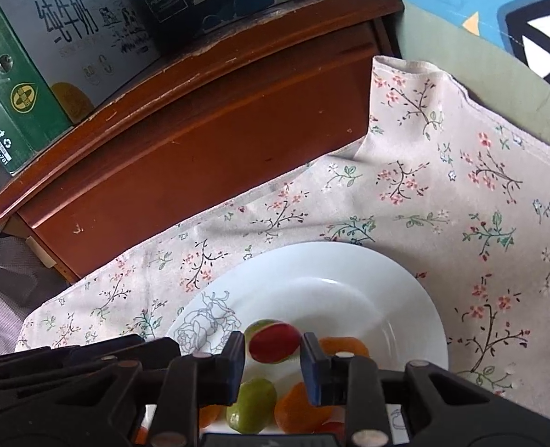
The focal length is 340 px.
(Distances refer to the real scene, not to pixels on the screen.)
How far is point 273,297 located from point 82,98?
26.9 cm

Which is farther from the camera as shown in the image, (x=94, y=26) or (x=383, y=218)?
(x=94, y=26)

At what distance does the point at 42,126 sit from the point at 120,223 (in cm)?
14.5

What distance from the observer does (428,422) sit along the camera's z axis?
57 millimetres

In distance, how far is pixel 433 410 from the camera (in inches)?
2.33

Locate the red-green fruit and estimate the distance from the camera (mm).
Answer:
(274,342), 200 mm

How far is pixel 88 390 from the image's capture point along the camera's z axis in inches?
2.68

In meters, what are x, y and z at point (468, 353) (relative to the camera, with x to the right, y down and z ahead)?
(0.115, 0.073, 0.168)

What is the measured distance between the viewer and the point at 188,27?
46.3cm

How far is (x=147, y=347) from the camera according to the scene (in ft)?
0.507

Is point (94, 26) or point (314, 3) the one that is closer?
point (314, 3)

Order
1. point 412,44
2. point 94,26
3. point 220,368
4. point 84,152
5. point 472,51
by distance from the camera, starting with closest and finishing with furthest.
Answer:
point 220,368, point 472,51, point 412,44, point 84,152, point 94,26

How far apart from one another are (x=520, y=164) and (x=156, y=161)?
0.310 metres

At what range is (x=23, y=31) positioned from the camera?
0.215 m

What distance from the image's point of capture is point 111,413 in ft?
0.188

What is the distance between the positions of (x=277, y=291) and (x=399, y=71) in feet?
0.650

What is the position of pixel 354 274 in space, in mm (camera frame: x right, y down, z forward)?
(56, 35, 234)

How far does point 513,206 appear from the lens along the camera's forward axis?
19.3 cm
